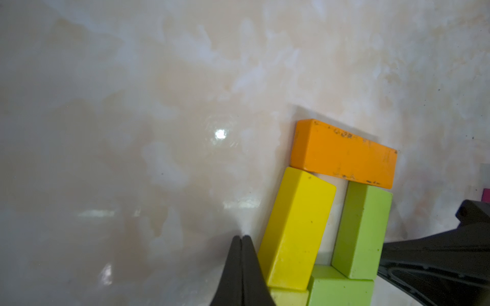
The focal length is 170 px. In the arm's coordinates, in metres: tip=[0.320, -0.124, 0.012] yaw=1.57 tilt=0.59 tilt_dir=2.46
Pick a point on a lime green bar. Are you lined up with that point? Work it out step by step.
Lime green bar: at (358, 249)
Spot straight below the gripper: (240, 243)
Gap right in the picture ≈ 0.079 m
Gap up in the picture ≈ -0.013 m
Picture right, in the arm's axes = (cos(yaw), sin(yaw)) = (cos(1.57), sin(1.57)) = (0.001, 1.000)
Picture up, in the arm's axes = (-sin(yaw), cos(yaw)) = (-1.000, 0.001)
Move = gap right * picture right + gap up * picture up = 0.079 * (0.001, 1.000) + (-0.013) * (-1.000, 0.001) = (0.013, 0.079) m
Target = tip + move = (0.320, -0.124) + (0.013, 0.079) = (0.333, -0.045) m
Distance to move = sqrt(0.013^2 + 0.079^2) = 0.080 m
Lined up (within 0.02 m)? 0.080 >= 0.02, so no
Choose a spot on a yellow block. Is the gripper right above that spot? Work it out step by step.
Yellow block: at (290, 245)
Spot straight below the gripper: (240, 243)
Gap right in the picture ≈ 0.023 m
Gap up in the picture ≈ 0.001 m
Picture right, in the arm's axes = (cos(yaw), sin(yaw)) = (cos(1.57), sin(1.57)) = (0.001, 1.000)
Picture up, in the arm's axes = (-sin(yaw), cos(yaw)) = (-1.000, 0.001)
Move = gap right * picture right + gap up * picture up = 0.023 * (0.001, 1.000) + 0.001 * (-1.000, 0.001) = (-0.001, 0.023) m
Target = tip + move = (0.320, -0.124) + (-0.001, 0.023) = (0.319, -0.101) m
Distance to move = sqrt((-0.001)^2 + 0.023^2) = 0.023 m
Lined up (within 0.02 m)? 0.023 >= 0.02, so no
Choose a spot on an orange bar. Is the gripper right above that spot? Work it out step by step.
Orange bar: at (332, 152)
Spot straight below the gripper: (240, 243)
Gap right in the picture ≈ 0.054 m
Gap up in the picture ≈ 0.048 m
Picture right, in the arm's axes = (cos(yaw), sin(yaw)) = (cos(1.57), sin(1.57)) = (0.001, 1.000)
Picture up, in the arm's axes = (-sin(yaw), cos(yaw)) = (-1.000, 0.001)
Move = gap right * picture right + gap up * picture up = 0.054 * (0.001, 1.000) + 0.048 * (-1.000, 0.001) = (-0.048, 0.054) m
Target = tip + move = (0.320, -0.124) + (-0.048, 0.054) = (0.272, -0.070) m
Distance to move = sqrt((-0.048)^2 + 0.054^2) = 0.072 m
Lined up (within 0.02 m)? 0.072 >= 0.02, so no
